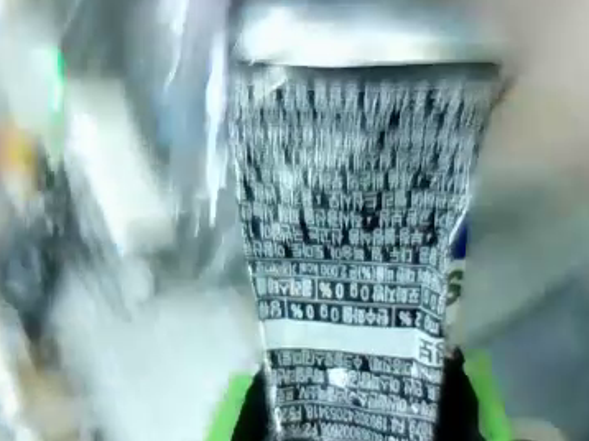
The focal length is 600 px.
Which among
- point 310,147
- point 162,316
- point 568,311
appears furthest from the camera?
point 162,316

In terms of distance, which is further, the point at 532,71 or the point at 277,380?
the point at 532,71

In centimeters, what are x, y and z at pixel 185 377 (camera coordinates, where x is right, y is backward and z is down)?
(-13.4, -70.6, 18.9)

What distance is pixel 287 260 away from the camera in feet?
0.365

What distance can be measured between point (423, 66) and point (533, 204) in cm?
18.8

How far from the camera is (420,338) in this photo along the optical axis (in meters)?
0.111

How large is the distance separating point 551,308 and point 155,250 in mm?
224

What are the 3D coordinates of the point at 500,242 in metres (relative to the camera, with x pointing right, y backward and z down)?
(0.097, -0.273, 0.010)

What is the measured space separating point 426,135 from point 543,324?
8.63 inches

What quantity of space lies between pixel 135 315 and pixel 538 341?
0.601 metres

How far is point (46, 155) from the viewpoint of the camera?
871 mm

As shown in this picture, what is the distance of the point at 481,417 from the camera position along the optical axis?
111 millimetres

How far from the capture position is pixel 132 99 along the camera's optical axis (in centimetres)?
44.0

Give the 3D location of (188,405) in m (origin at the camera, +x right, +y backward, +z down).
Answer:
(-0.131, -0.703, 0.224)

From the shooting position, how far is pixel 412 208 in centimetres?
10.3

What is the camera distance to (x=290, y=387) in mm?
121

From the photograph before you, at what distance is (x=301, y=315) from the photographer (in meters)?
0.114

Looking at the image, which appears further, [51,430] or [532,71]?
[51,430]

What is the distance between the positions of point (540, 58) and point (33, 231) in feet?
2.697

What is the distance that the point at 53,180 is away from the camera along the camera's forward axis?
883 mm

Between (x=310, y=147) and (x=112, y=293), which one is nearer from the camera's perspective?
(x=310, y=147)

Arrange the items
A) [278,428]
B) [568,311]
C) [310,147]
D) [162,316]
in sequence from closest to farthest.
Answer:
1. [310,147]
2. [278,428]
3. [568,311]
4. [162,316]

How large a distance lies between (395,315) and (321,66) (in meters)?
0.047
